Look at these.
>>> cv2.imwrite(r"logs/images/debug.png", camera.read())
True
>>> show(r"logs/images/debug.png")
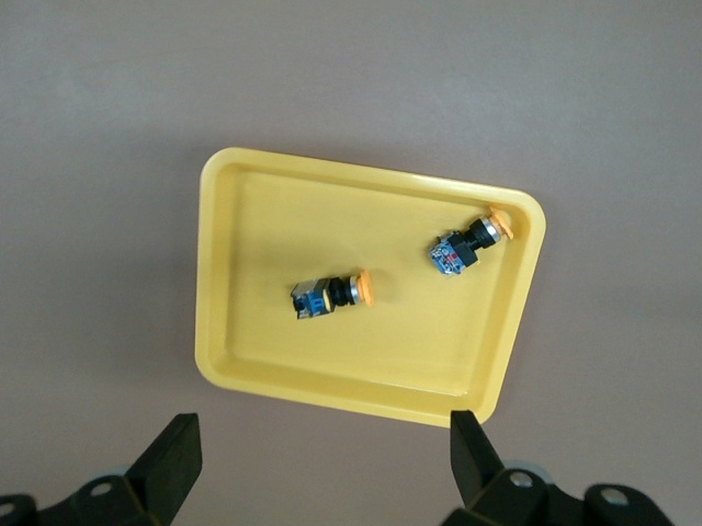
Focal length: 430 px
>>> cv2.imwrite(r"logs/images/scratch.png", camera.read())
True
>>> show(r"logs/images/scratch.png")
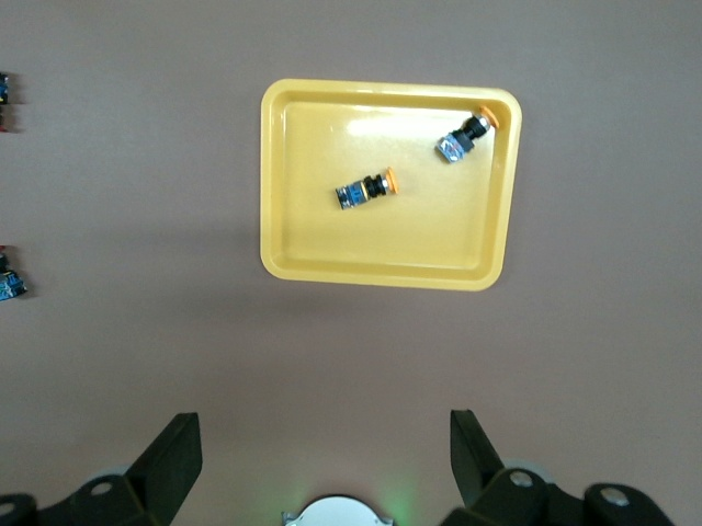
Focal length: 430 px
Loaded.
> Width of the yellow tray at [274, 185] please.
13.1 inches, roughly.
